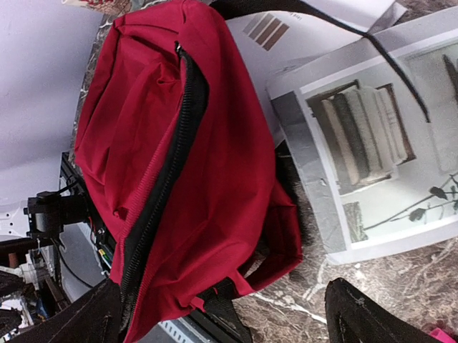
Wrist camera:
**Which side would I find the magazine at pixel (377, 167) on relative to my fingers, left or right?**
It's right for the magazine at pixel (377, 167).

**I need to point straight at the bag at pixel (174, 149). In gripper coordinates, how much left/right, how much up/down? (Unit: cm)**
Move 2.3 cm left and 4.8 cm up.

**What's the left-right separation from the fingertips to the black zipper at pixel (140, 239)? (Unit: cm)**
Approximately 4.0 cm left.

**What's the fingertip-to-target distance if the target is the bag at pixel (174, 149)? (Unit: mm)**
roughly 69 mm

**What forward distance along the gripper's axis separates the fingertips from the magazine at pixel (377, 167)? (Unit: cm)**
Roughly 7.7 cm.

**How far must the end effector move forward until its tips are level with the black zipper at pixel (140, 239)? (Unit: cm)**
That'd be 2.4 cm.

